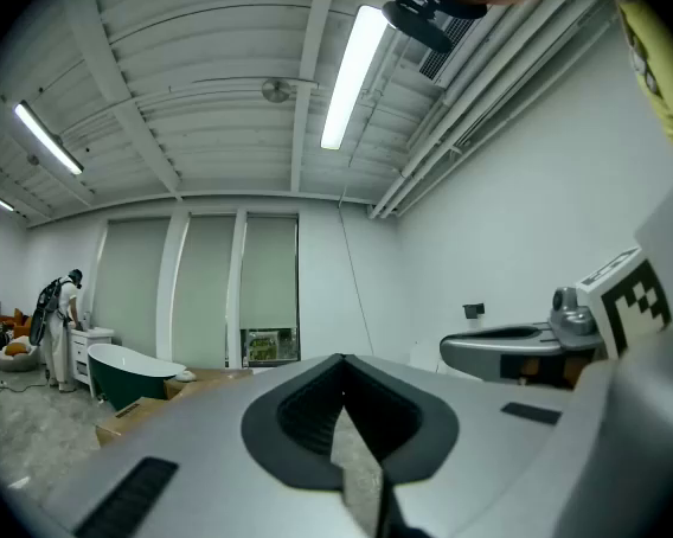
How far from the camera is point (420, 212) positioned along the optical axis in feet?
7.400

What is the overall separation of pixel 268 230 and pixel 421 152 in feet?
6.871

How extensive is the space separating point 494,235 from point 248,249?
2.782 m

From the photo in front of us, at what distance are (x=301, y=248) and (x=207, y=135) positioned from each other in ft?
5.645

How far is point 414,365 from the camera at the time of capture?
1.738m

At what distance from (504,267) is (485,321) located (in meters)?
0.530

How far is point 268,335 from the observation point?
7.143ft

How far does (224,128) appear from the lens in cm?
135.5

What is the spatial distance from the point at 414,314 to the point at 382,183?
1.951 metres

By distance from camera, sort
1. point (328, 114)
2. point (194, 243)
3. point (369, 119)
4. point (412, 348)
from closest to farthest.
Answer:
point (328, 114) → point (369, 119) → point (412, 348) → point (194, 243)

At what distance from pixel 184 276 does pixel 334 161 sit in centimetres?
244.7

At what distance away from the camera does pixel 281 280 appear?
2268 mm

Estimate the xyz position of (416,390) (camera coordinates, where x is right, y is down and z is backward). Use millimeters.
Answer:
(32, 50, -61)

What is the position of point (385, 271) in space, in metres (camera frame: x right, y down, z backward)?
(0.711, 0.043, -2.532)

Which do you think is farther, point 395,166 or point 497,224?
point 395,166

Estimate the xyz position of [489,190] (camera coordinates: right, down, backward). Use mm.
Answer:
(1425, -736, -1280)

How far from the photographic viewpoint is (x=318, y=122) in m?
1.474

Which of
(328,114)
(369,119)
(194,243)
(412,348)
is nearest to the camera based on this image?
(328,114)

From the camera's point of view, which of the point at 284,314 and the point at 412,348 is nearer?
the point at 412,348

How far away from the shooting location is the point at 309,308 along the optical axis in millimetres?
2164

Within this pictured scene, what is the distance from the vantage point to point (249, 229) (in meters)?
2.333

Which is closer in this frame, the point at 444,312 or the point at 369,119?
the point at 369,119

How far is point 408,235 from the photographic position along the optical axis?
251.9 centimetres
